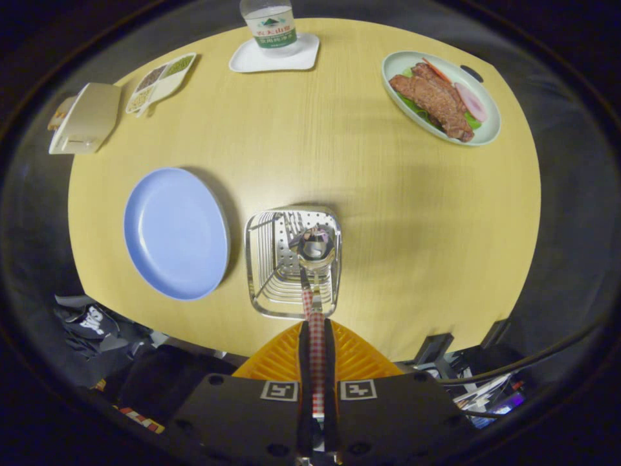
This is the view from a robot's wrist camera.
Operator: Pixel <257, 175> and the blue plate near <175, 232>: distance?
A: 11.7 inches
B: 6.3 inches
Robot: B
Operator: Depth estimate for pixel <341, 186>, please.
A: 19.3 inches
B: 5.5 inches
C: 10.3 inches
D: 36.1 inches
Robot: C
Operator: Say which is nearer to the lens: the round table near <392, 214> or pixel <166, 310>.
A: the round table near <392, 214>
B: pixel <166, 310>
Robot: A
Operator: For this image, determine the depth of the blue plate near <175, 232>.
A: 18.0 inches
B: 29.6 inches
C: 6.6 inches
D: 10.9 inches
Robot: D
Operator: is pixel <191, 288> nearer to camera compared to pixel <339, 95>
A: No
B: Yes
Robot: A
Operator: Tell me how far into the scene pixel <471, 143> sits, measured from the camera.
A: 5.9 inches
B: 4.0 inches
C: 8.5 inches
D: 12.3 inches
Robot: C
